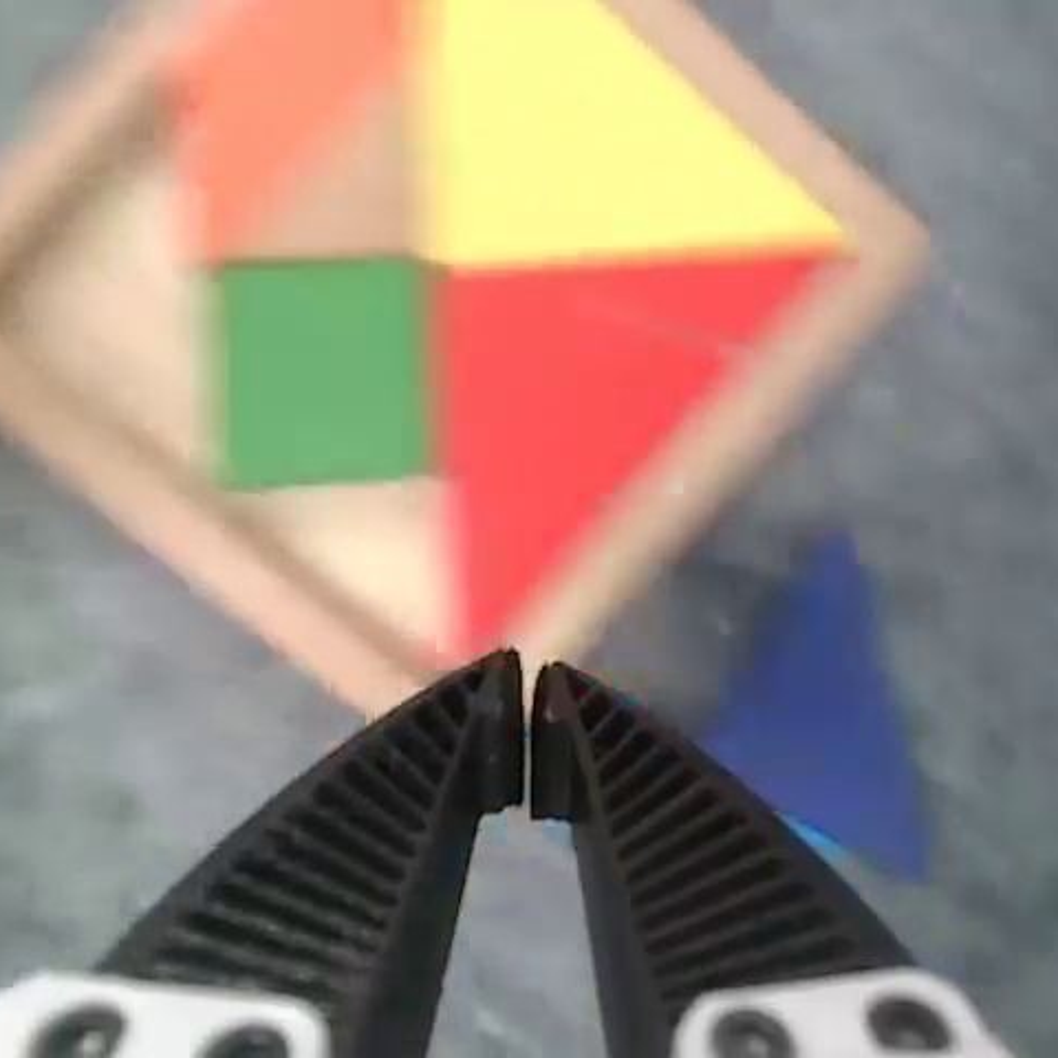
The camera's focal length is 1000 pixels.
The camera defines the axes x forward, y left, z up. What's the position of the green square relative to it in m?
(0.166, 0.041, 0.029)
